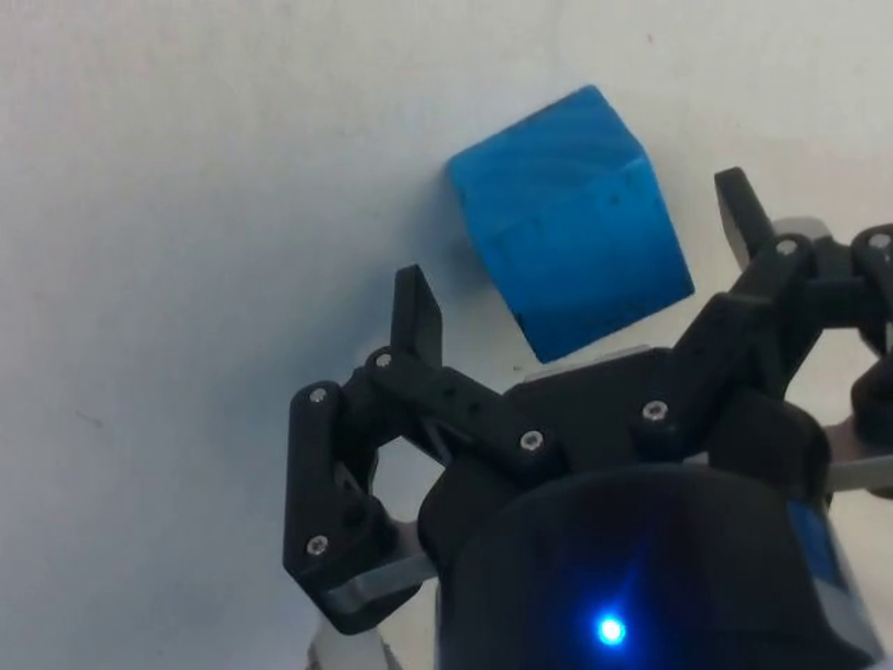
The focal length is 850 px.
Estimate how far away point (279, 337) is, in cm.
28.5
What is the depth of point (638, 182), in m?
0.222
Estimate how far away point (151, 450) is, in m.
0.305
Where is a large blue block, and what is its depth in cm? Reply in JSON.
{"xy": [572, 221], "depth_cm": 22.6}
